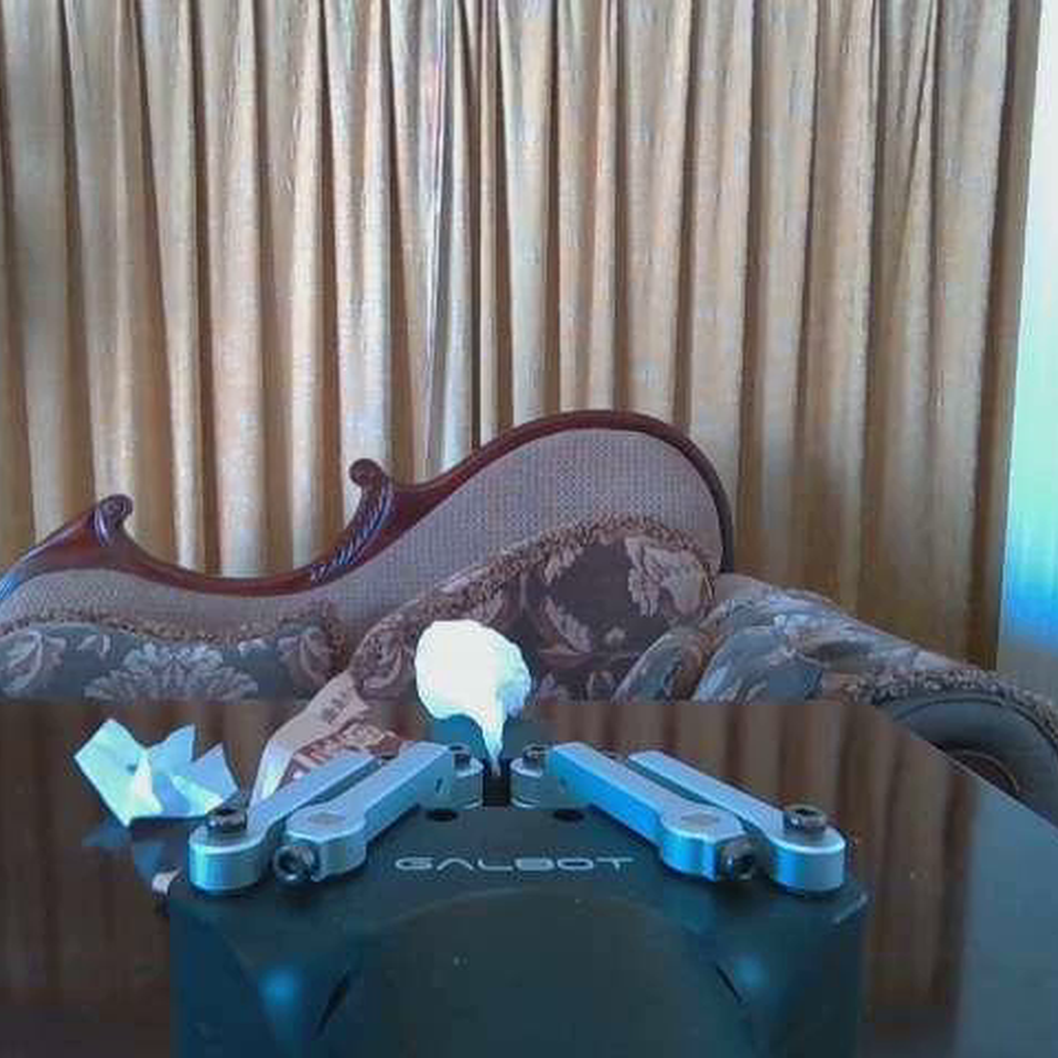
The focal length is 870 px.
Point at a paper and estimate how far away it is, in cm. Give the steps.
Pixel: (155, 772)
Opposite edges: (83, 776), (226, 763)
Size in the image = sqrt((226 - 83)^2 + (776 - 763)^2) = 144 px
True size ≈ 8.6 cm
Depth = focal length * true size / size in the image = 870 * 8.6 / 144 = 52.0 cm
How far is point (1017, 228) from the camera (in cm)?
233.9
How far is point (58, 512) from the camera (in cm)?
244.1
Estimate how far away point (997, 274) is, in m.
2.372
